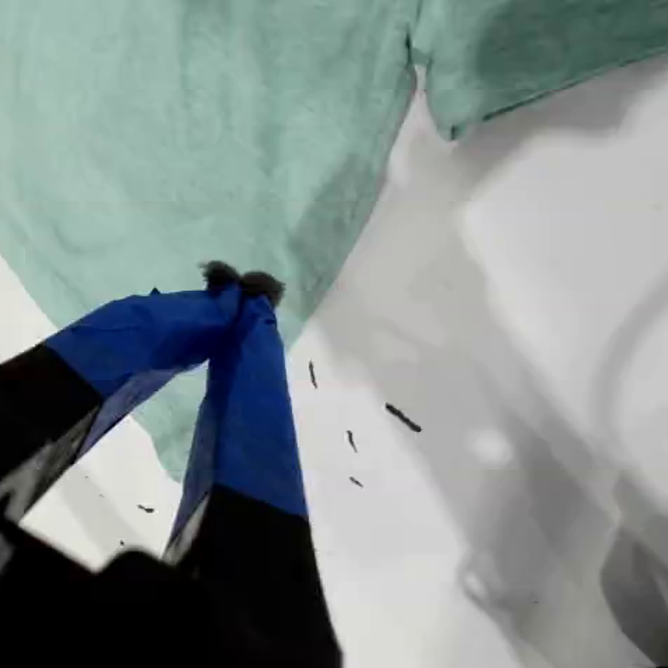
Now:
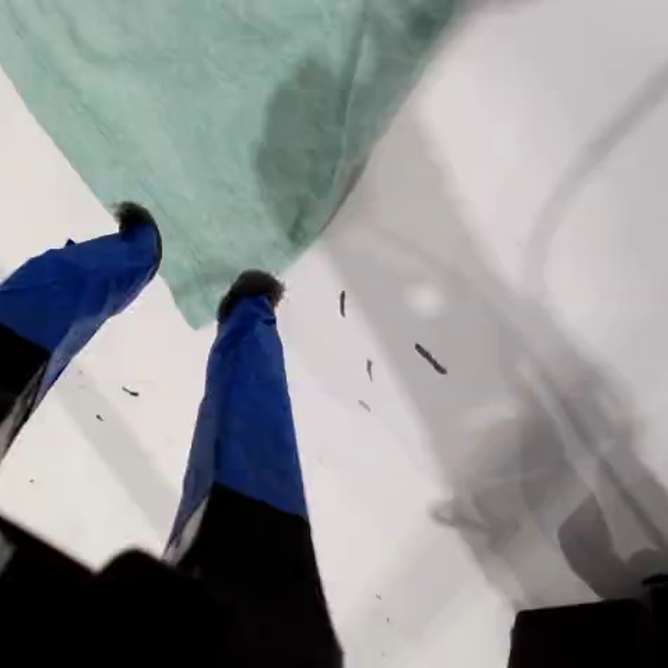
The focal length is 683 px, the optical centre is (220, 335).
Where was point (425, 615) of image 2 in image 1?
out of view
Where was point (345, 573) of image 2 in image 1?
out of view
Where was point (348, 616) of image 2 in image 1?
out of view
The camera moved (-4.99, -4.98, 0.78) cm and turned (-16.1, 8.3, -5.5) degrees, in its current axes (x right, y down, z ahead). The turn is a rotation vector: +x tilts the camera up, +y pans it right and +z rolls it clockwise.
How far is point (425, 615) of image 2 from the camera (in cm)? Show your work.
In image 1: out of view, so can't triangulate
Depth ≈ 31.6 cm
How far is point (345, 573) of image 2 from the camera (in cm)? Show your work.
In image 1: out of view, so can't triangulate
Depth ≈ 33.0 cm
